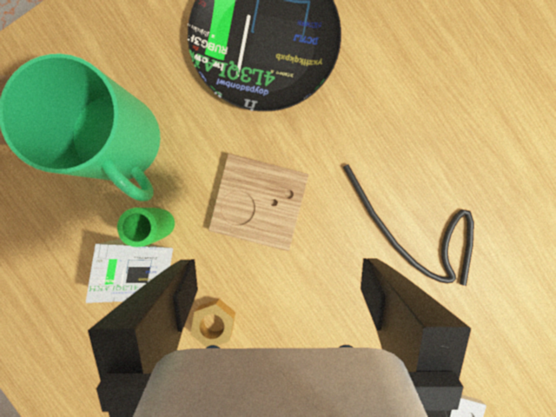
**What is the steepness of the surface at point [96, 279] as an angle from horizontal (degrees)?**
39 deg

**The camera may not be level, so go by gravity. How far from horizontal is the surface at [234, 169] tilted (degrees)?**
0 deg

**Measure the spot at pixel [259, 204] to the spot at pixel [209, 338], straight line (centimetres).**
13.9 cm

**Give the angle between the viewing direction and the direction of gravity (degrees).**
1 deg

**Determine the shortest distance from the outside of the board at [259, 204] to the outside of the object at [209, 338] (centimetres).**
6.6 cm

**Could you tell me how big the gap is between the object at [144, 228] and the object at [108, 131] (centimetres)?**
0.6 cm

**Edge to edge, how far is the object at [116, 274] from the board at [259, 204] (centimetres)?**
4.3 cm

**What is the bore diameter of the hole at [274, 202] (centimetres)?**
0.8 cm

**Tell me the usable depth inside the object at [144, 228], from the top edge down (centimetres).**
5.6 cm

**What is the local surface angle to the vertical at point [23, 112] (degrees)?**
0 deg

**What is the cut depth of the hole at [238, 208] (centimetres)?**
0.4 cm

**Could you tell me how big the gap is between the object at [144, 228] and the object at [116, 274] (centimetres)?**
0.7 cm

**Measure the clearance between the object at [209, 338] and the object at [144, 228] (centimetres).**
7.7 cm

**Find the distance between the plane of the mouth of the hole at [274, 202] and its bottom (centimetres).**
0.7 cm

